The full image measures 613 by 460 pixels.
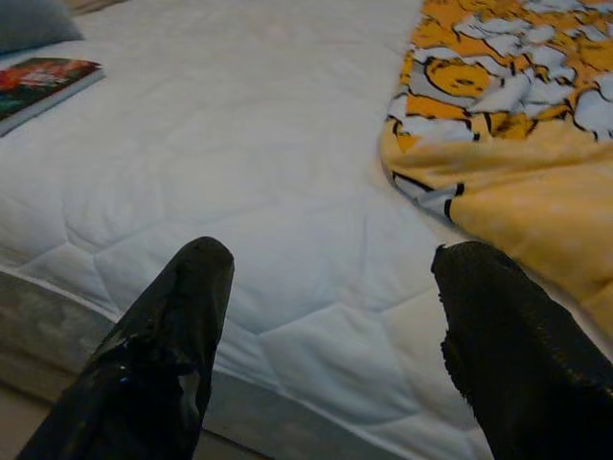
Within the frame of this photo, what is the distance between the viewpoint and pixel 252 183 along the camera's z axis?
0.412m

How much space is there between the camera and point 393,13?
2.847 ft

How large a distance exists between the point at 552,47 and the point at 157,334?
828 mm

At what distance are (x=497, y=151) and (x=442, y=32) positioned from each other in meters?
0.518

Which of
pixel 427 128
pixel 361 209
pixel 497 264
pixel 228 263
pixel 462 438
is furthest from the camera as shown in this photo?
pixel 427 128

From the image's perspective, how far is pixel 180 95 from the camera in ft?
1.835

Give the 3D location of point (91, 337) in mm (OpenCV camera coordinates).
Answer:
(-251, 130, 456)

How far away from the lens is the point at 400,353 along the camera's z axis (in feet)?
1.032

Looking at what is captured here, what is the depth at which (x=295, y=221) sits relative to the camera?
0.373m

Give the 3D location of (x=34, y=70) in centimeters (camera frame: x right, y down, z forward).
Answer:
(-41.0, -23.7, 58.8)

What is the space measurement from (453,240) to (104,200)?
349 millimetres

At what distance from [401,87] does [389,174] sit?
0.224 meters

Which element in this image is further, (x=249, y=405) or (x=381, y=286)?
(x=249, y=405)

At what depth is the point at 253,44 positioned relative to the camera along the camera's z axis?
72.9cm

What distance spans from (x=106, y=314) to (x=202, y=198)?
0.157 metres

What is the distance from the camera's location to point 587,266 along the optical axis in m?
0.281

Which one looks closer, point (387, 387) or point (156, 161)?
point (387, 387)

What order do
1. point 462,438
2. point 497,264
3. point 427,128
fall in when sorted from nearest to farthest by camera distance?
point 497,264 → point 462,438 → point 427,128

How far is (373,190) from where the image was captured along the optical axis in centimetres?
39.6

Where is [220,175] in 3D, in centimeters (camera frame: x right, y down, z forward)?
(-9.2, -5.5, 42.2)

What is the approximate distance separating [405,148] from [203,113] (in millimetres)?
276

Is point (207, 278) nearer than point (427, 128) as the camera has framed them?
Yes

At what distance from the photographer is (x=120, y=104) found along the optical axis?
53.7cm
